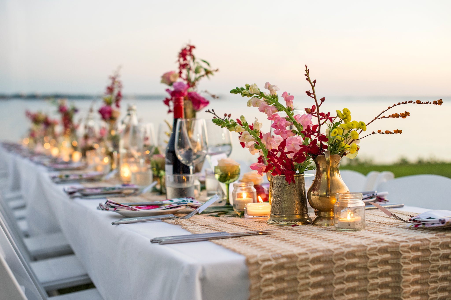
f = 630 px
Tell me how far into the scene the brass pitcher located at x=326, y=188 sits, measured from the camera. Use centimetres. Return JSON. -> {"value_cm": 138.4}
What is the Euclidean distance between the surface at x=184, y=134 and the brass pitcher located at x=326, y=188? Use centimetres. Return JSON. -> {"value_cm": 58.9}
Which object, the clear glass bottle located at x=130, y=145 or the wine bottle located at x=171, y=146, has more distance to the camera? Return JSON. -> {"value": "clear glass bottle"}
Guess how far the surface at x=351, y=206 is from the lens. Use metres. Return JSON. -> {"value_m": 1.327}
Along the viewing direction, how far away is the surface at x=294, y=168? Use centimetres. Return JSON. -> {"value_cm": 140.9}
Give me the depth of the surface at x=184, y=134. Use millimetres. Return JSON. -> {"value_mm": 1845}
